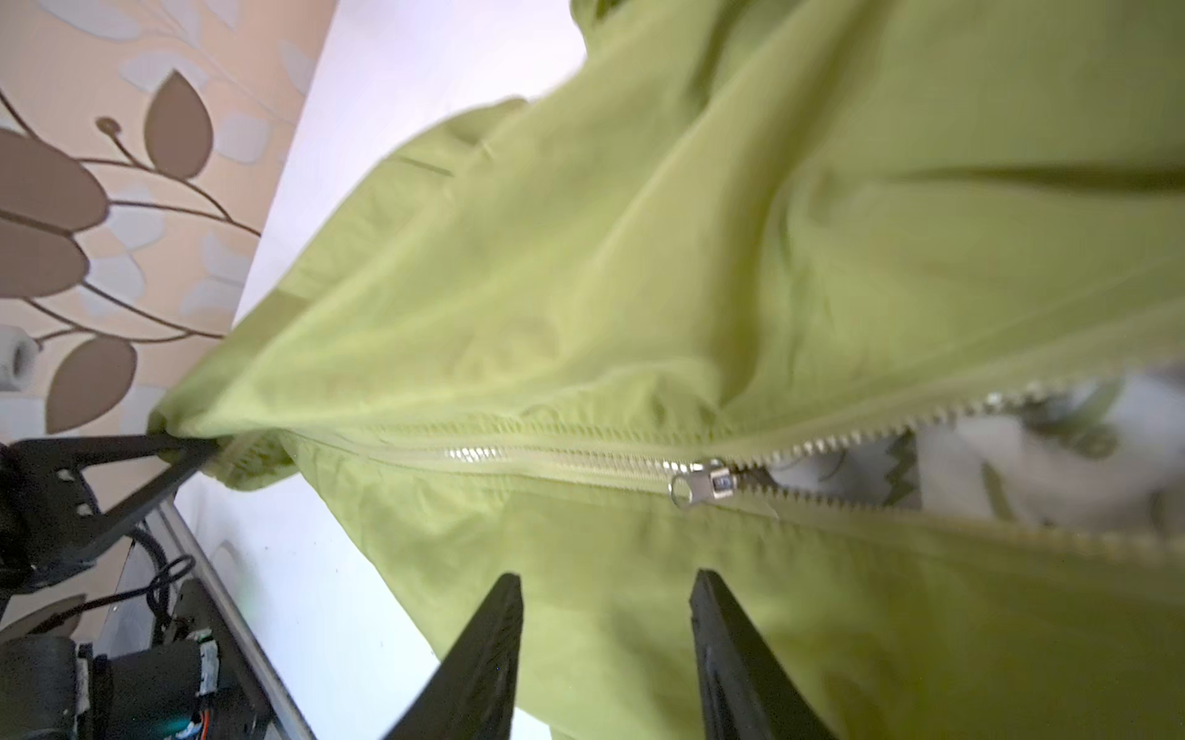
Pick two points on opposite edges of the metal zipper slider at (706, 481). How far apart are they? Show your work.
Actual size ≈ 2.4 cm
Edges: (668, 490), (734, 476)
Size in pixels = √((734 - 668)² + (490 - 476)²) = 67 px
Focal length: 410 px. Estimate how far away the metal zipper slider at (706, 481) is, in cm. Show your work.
Distance from the camera = focal length × actual size / size in pixels = 410 × 2.4 / 67 = 14.7 cm
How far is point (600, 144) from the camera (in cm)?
14.0
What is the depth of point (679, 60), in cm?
13.3
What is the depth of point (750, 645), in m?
0.07
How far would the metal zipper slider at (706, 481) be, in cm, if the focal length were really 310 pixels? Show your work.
Distance from the camera = focal length × actual size / size in pixels = 310 × 2.4 / 67 = 11.1 cm
